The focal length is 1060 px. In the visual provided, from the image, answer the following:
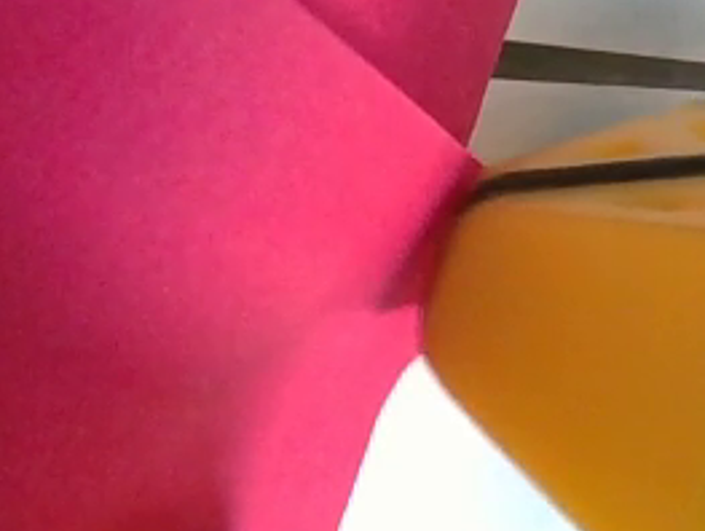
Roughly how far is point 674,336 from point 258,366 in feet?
0.10

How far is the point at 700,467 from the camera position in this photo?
2.97 inches

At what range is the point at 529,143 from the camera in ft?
0.40

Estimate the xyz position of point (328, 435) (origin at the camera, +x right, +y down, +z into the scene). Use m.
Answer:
(-0.002, 0.016, 0.099)

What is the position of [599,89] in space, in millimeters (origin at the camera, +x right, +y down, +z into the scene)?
(30, -21, 133)

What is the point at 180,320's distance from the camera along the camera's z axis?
7.8 centimetres

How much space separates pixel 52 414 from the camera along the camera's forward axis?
7.1 cm

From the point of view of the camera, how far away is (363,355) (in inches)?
3.92

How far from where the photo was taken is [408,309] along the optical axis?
0.340ft

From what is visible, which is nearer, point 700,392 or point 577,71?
point 700,392

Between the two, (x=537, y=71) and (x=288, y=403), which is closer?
(x=288, y=403)

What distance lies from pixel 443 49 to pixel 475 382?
0.03 metres

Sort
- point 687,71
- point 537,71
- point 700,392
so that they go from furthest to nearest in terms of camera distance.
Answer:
1. point 687,71
2. point 537,71
3. point 700,392

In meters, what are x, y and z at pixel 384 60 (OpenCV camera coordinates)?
(0.003, -0.018, 0.096)

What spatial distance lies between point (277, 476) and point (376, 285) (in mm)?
19

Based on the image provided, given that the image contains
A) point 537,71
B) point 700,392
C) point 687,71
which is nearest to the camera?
point 700,392

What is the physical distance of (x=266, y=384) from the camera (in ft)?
0.29

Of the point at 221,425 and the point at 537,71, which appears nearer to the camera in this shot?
the point at 221,425

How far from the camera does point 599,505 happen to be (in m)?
0.08

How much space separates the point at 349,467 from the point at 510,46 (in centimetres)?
4.7

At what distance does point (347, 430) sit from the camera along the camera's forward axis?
4.01 inches

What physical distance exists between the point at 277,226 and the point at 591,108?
6.2cm

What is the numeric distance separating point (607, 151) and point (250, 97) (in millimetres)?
36
